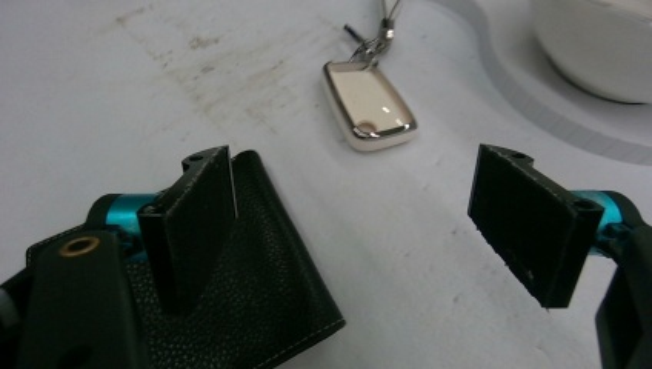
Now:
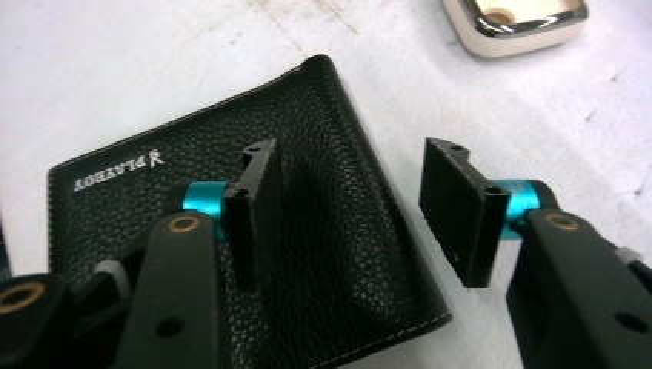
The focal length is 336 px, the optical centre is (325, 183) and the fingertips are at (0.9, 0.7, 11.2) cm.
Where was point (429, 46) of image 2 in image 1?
[327, 143]
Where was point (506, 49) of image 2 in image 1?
[374, 146]
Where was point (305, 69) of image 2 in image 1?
[239, 160]
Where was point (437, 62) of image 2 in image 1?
[332, 153]
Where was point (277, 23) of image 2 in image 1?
[218, 126]
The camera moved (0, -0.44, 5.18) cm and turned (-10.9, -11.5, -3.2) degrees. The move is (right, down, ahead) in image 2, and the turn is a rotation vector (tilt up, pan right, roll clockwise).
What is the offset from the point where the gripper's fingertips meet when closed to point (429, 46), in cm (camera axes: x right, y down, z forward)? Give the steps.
Match in image 1: (327, 143)
Lens distortion: small
Without the rotation = (327, 143) rotated by (10.9, 11.5, 3.2) degrees = (401, 76)
Disparity in y = 76 - 46 = 30 px
Pixels from centre = 76 - 183 = -107 px
Depth = (focal length × move down - pixels from centre × move ahead) / disparity = (336 × (-0.44) - (-107) × 5.18) / 30 = (-147.84 - (-554.26)) / 30 = 406.42 / 30 = 13.5 cm
Right of the camera = (x - centre x) × depth / focal length = (429 - 325) × 13.5 / 336 = 4.2 cm
Down from the camera = (y - centre y) × depth / focal length = (46 - 183) × 13.5 / 336 = -5.5 cm
Offset = (right, down, depth) - fingertips = (4.2, -5.5, 13.5) - (0.9, 0.7, 11.2) = (3.3, -6.2, 2.3) cm
Would closing now pinch that exact spot? no
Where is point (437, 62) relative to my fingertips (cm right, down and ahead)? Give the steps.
Match in image 1: (332, 153)
Lens distortion: small
Without the rotation = (332, 153) rotated by (10.9, 11.5, 3.2) degrees = (406, 87)
Disparity in x = 406 - 437 = -31 px
Pixels from centre = 406 - 325 = 81 px
Depth = (focal length × move right - pixels from centre × move ahead) / disparity = (336 × 0 - 81 × 5.18) / (-31) = (0 - 419.58) / (-31) = -419.58 / (-31) = 13.5 cm
Right of the camera = (x - centre x) × depth / focal length = (437 - 325) × 13.5 / 336 = 4.5 cm
Down from the camera = (y - centre y) × depth / focal length = (62 - 183) × 13.5 / 336 = -4.9 cm
Offset = (right, down, depth) - fingertips = (4.5, -4.9, 13.5) - (0.9, 0.7, 11.2) = (3.6, -5.6, 2.3) cm
Would closing now pinch that exact spot? no
